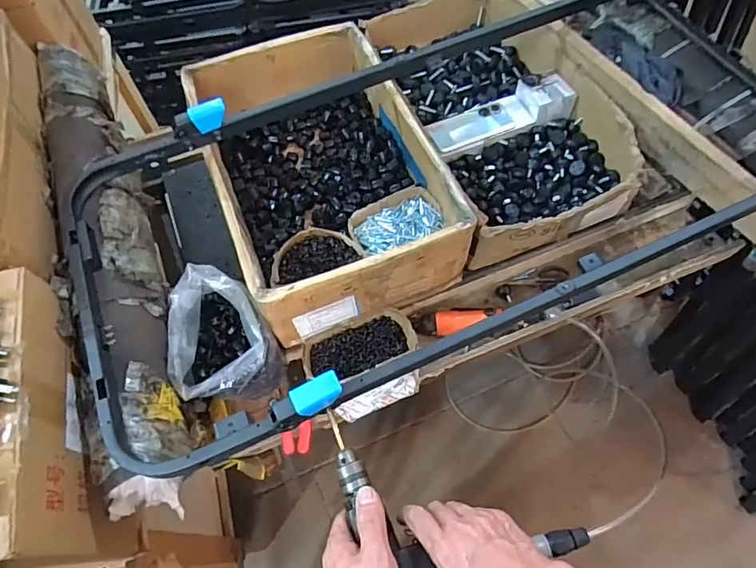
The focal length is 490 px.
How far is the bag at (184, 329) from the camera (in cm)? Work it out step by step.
Edges: (203, 264), (203, 398)
Physical span: about 20.6 cm
Span in the image = 398 - 264 = 134 px
Distance from the camera = focal length * physical span / span in the image = 490 * 20.6 / 134 = 75.3 cm
